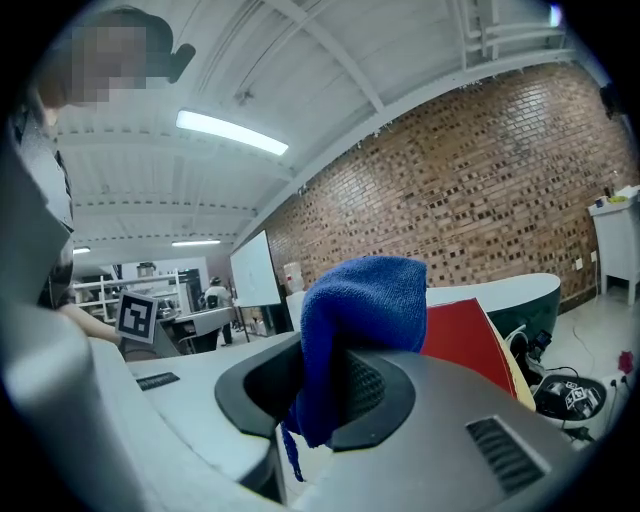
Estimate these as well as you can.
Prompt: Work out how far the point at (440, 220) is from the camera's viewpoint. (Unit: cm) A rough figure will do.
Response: 130 centimetres.

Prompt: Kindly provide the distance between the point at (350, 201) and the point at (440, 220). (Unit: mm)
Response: 1165 millimetres.

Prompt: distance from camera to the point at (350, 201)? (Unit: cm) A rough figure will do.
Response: 203 centimetres.

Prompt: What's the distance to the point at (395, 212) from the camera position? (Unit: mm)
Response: 1630 millimetres.

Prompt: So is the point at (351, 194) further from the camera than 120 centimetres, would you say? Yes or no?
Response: Yes.

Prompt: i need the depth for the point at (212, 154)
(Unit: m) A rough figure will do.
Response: 1.78 metres.

